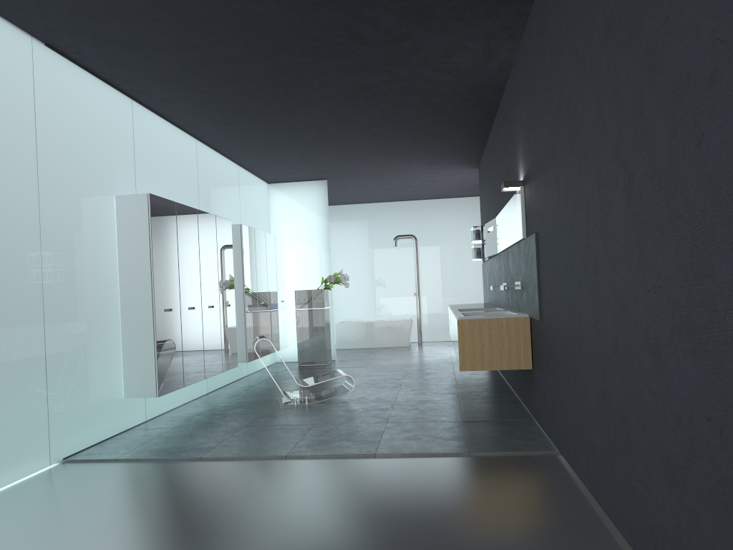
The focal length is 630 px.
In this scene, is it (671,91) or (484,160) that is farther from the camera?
(484,160)

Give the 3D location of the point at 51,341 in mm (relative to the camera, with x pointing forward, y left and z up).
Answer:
(5673, 2819, -468)

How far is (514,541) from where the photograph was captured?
137 inches

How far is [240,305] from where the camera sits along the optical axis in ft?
33.2

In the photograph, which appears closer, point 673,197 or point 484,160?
point 673,197

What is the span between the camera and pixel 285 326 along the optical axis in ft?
41.7

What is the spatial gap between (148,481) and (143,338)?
7.38 feet

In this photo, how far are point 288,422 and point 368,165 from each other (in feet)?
20.9

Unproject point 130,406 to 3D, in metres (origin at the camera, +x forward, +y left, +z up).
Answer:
(7.06, 2.62, -1.31)

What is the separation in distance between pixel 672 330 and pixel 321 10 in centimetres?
411

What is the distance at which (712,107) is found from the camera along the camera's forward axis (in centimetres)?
209

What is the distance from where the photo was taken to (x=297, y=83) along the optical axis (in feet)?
23.6

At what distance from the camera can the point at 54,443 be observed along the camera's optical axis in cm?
565

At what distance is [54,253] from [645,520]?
5.21 m

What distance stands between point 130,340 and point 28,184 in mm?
2087

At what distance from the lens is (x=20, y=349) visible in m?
5.25

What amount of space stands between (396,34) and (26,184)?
140 inches

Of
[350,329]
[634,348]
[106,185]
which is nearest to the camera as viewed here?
[634,348]

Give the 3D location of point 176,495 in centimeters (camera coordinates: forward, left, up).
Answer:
(461, 138, -150)

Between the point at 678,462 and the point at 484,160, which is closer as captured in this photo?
the point at 678,462

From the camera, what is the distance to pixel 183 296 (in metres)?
7.67

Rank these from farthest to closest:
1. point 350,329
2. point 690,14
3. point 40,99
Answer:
1. point 350,329
2. point 40,99
3. point 690,14

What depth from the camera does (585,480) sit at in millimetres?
4287
